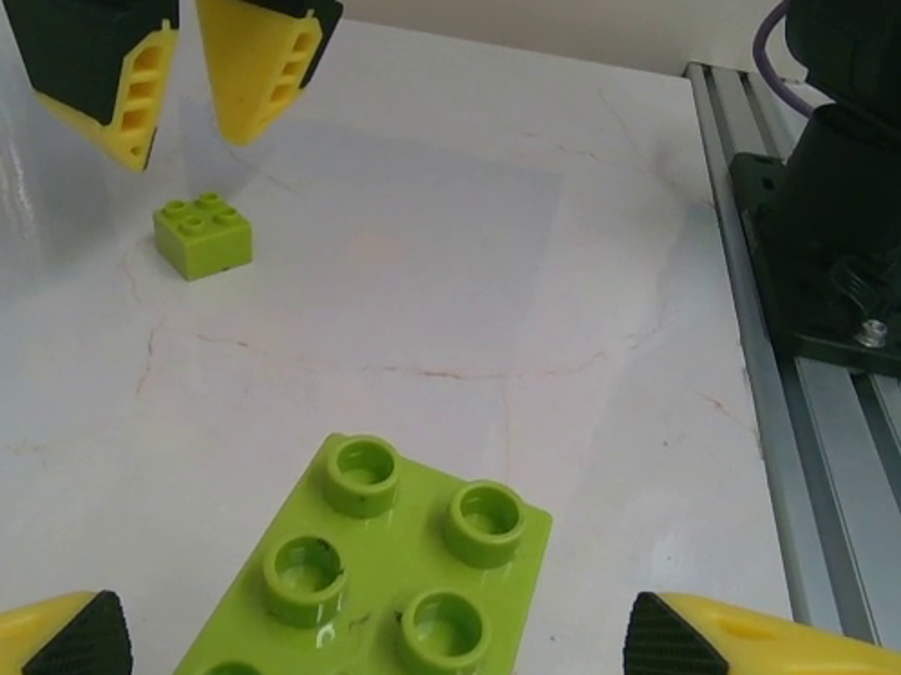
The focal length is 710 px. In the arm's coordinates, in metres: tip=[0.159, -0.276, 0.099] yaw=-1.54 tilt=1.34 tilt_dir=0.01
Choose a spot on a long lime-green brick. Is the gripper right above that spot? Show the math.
Long lime-green brick: pixel (411, 567)
Where the gripper would land: (378, 629)
Offset right in the picture ~ 0.003 m
Offset up in the picture ~ 0.002 m
Picture right, in the arm's axes = (cos(yaw), sin(yaw)) = (cos(-1.54), sin(-1.54)) = (0.031, -1.000)
Picture up, in the arm's axes = (-sin(yaw), cos(yaw)) = (1.000, 0.031)
Move = offset right * picture right + offset up * picture up = 0.003 * (0.031, -1.000) + 0.002 * (1.000, 0.031) = (0.002, -0.003) m
Target = tip + move = (0.159, -0.276) + (0.002, -0.003) = (0.161, -0.279) m
Length of the move = sqrt(0.002**2 + (-0.003)**2) = 0.004 m
Lined up (within 0.02 m)? 0.004 < 0.02, so yes
